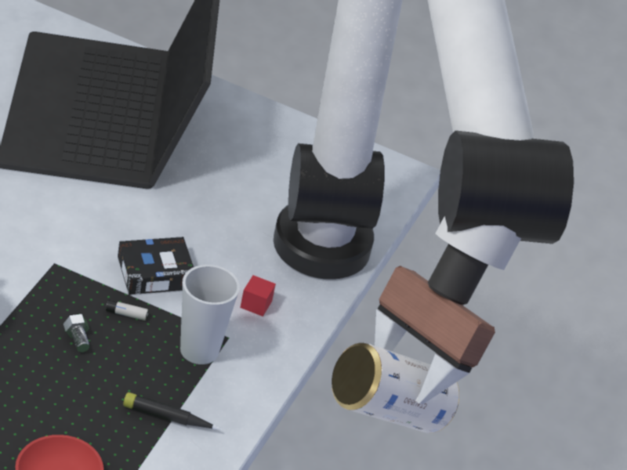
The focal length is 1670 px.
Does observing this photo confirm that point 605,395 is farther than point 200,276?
Yes

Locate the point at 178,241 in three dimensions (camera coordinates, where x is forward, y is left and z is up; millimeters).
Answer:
(2130, 172, -8)

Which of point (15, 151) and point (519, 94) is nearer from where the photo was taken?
point (519, 94)

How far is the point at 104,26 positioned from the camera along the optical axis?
12.698ft

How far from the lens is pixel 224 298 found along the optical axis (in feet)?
6.564

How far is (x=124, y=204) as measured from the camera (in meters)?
2.208

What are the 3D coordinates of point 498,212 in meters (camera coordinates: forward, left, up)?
(1.570, -0.173, 0.021)

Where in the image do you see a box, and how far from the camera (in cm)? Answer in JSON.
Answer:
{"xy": [154, 264], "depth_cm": 209.1}

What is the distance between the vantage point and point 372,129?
2074mm

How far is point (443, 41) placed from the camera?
5.479 feet

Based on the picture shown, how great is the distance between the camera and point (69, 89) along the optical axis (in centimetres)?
235.2

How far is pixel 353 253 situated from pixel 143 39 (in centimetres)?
181.7

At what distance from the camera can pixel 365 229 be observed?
86.60 inches

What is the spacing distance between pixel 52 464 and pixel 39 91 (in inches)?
26.35

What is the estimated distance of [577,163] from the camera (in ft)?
12.410

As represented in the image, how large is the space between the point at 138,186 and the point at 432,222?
139.4cm

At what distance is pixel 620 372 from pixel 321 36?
46.18 inches

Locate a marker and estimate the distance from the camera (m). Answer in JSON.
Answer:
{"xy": [165, 411], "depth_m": 1.930}
